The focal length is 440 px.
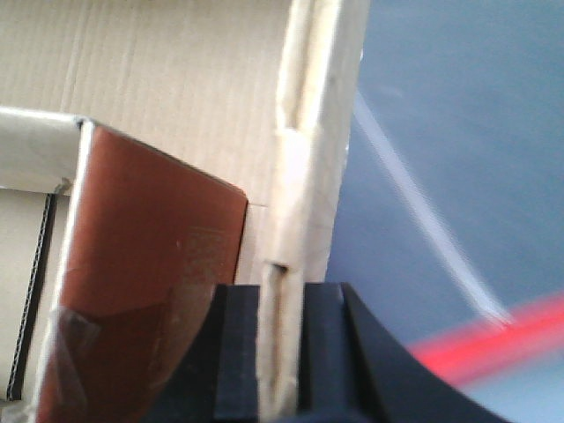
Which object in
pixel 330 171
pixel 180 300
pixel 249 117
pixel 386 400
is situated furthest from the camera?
pixel 249 117

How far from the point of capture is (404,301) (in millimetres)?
552

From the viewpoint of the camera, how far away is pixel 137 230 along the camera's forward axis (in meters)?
0.12

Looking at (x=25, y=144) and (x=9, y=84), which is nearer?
(x=25, y=144)

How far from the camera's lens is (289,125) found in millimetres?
90

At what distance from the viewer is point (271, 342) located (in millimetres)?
85

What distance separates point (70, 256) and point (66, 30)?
10.42 inches

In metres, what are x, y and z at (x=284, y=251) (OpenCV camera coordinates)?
(0.001, 0.011, 0.088)

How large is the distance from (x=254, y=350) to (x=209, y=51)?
0.24 metres

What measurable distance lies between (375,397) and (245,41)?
10.00 inches

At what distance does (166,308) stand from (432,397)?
3.88 inches

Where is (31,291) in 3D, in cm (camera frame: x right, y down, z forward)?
(-15.7, 5.8, 27.5)

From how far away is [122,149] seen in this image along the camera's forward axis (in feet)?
0.37

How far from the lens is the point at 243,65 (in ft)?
0.92

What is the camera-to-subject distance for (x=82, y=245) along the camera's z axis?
10.3cm

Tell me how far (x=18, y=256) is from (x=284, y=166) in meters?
0.26

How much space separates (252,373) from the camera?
3.15 inches

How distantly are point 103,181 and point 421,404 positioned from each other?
3.37 inches

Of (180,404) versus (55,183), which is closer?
(180,404)

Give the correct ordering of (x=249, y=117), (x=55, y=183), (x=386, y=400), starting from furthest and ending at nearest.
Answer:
(x=249, y=117)
(x=55, y=183)
(x=386, y=400)

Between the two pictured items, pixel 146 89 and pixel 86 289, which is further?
pixel 146 89

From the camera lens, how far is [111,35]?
302 mm

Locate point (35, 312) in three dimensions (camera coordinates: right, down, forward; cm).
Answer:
(-15.3, 7.1, 27.3)
